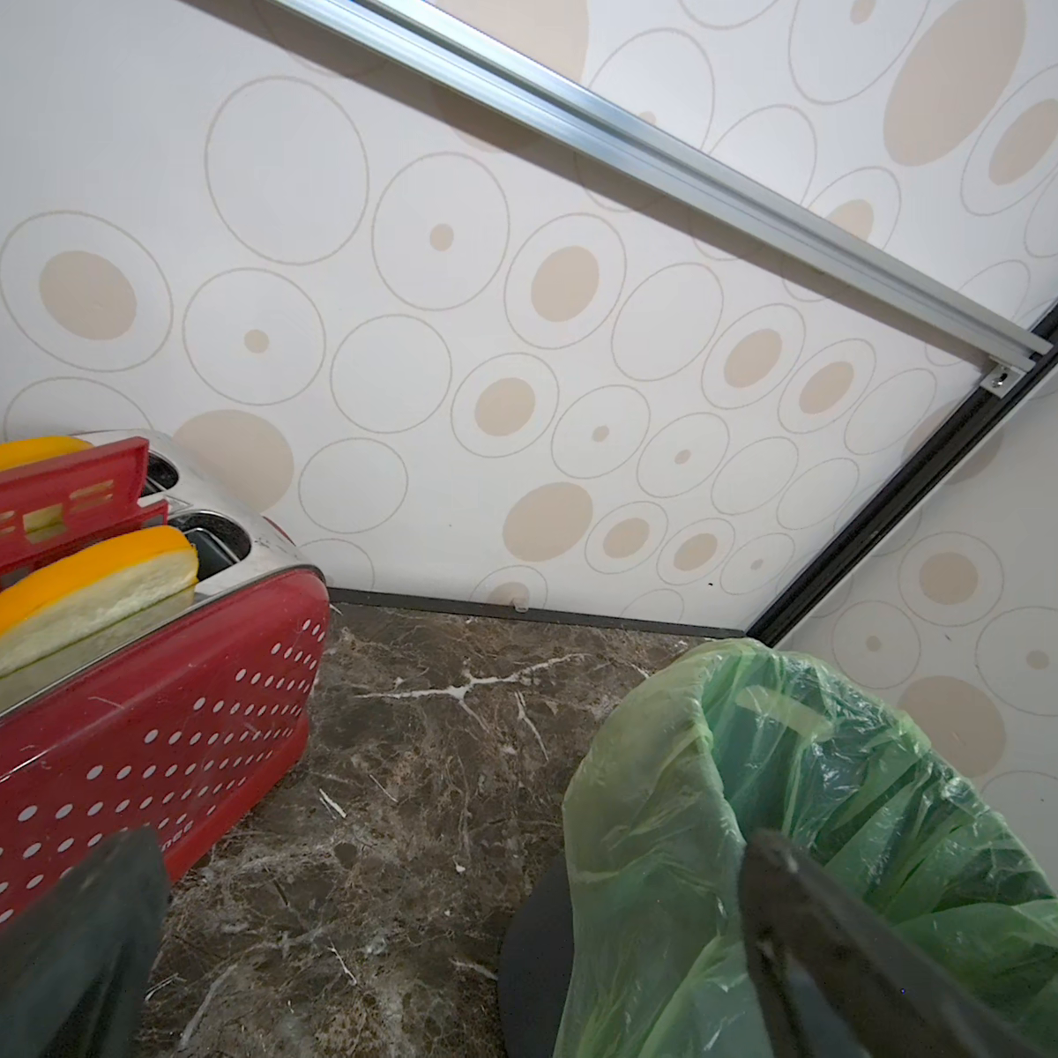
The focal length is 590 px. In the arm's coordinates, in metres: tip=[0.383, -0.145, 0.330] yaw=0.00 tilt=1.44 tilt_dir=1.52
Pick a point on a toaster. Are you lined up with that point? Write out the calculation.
Toaster: pixel (80, 786)
Where the gripper would land if lowered vertically: below the image
Offset right in the image ≈ -0.088 m
Offset up in the image ≈ 0.086 m
Image right, in the arm's axes = (cos(yaw), sin(yaw)) = (cos(0.00), sin(0.00)) = (1.000, 0.000)
Image up, in the arm's axes = (-sin(yaw), cos(yaw)) = (0.000, 1.000)
Move = offset right * image right + offset up * image up = -0.088 * (1.000, 0.000) + 0.086 * (0.000, 1.000) = (-0.088, 0.086) m
New position = tip + move = (0.383, -0.145) + (-0.088, 0.086) = (0.295, -0.059) m
Length of the move = sqrt((-0.088)^2 + 0.086^2) = 0.123 m
Lined up (within 0.02 m)? 0.123 >= 0.02, so no
